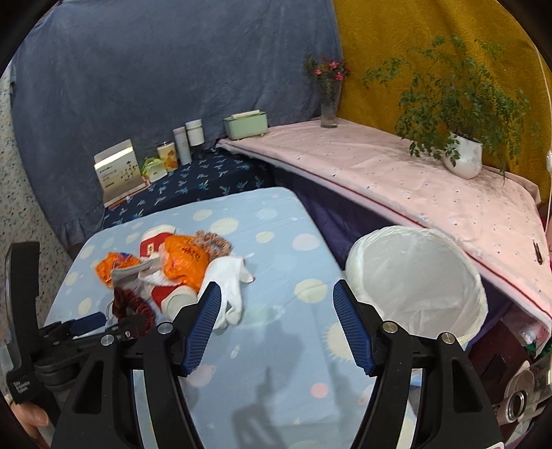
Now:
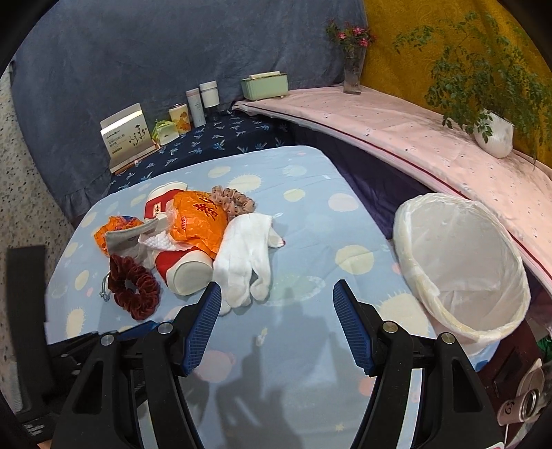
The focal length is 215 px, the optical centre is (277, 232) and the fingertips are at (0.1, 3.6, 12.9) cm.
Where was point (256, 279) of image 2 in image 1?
[230, 308]
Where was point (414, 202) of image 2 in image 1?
[368, 238]
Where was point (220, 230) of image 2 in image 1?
[202, 270]
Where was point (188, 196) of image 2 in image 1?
[177, 240]
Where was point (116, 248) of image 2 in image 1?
[119, 282]
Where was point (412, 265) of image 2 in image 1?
[358, 293]
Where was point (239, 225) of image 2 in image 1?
[216, 266]
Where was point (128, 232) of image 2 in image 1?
[129, 270]
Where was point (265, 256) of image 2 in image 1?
[237, 290]
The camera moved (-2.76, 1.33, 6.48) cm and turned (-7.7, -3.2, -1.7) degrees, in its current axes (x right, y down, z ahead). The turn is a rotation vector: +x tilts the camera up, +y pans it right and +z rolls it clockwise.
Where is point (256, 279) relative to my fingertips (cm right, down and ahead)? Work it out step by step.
Same point in image 1: (230, 308)
Lens distortion: too large to triangulate
Estimated depth ≈ 22.1 cm
Right of the camera ≈ -2.2 cm
Down from the camera ≈ 5.0 cm
From the fingertips = (right, down, depth) − fingertips = (-2.2, 5.0, 22.1) − (0.1, 3.6, 12.9) = (-2.3, 1.4, 9.2) cm
Between the fingers? no
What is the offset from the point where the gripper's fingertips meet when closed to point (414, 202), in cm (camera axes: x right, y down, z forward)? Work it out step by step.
Same point in image 1: (368, 238)
Lens distortion: too large to triangulate
Estimated depth ≈ 27.1 cm
Right of the camera ≈ 20.5 cm
Down from the camera ≈ -4.4 cm
From the fingertips = (right, down, depth) − fingertips = (20.5, -4.4, 27.1) − (0.1, 3.6, 12.9) = (20.4, -8.0, 14.2) cm
Between the fingers? no
